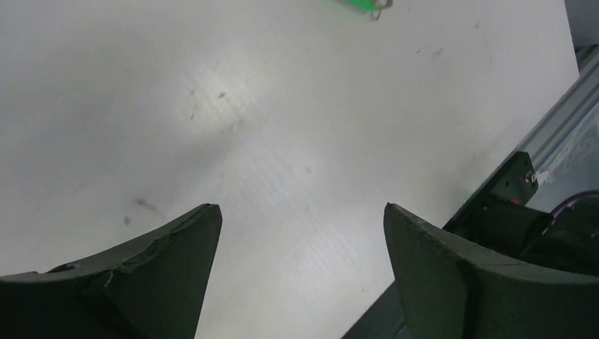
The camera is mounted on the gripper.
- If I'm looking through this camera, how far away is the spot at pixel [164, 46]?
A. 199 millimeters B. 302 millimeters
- A. 199 millimeters
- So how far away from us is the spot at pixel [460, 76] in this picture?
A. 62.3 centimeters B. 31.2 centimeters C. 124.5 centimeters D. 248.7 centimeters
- B. 31.2 centimeters
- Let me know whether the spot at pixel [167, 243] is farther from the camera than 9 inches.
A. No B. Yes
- A. No
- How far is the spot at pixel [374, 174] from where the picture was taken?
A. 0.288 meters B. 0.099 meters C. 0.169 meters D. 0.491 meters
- A. 0.288 meters
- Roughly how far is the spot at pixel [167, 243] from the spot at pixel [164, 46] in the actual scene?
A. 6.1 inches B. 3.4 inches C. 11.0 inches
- A. 6.1 inches
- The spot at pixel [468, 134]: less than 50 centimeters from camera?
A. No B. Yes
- B. Yes
